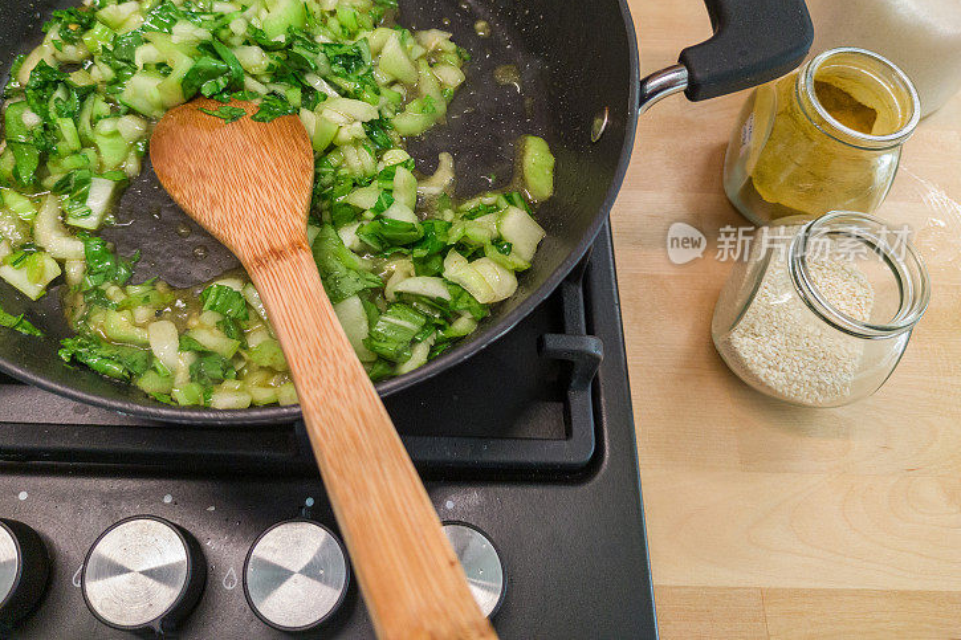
1. Tell me how far into the scene the surface at (284, 251) sits, measured from the camera. Report lengths in m. Just the number.
0.344
2. Let me know whether the jar rim @ (887, 253) is farther from the camera than 0.9 metres. (Y/N)
N
3. How much distance separates the camera from the glass jar @ (822, 309) (m)? Just the number.
0.341
4. How far does the surface at (97, 127) lie from the point of view of this shot (m)? Just the number.
0.417
5. From this vantage point, how far off is the surface at (752, 17) (m)? Just the number.
0.338
6. Tell me the distance between the glass jar @ (822, 309) and the surface at (284, 251). Report lengths in m. Just the number.
0.196
7. What's the depth to the surface at (867, 516) (m)? Just the number.
0.365
